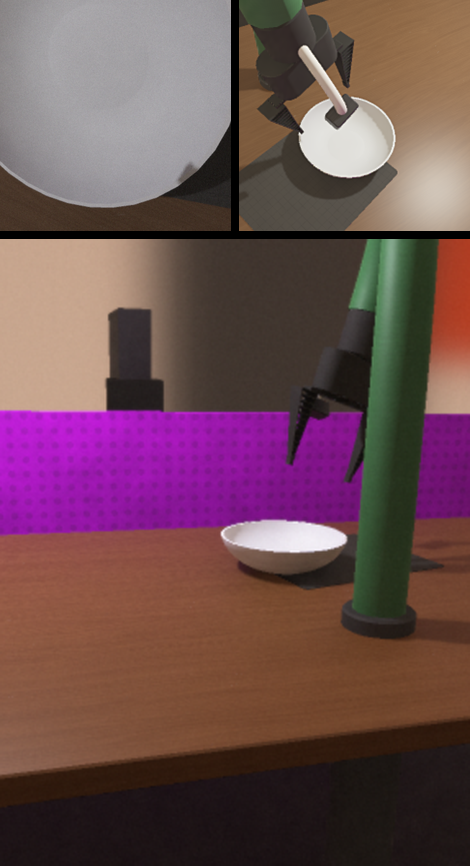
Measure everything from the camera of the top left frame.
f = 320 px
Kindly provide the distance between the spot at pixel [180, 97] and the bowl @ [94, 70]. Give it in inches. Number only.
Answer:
2.6
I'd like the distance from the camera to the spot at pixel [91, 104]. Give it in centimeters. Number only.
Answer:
24.8
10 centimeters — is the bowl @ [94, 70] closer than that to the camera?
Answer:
no
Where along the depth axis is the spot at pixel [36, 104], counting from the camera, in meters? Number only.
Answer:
0.254
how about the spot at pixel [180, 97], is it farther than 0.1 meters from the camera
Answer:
yes
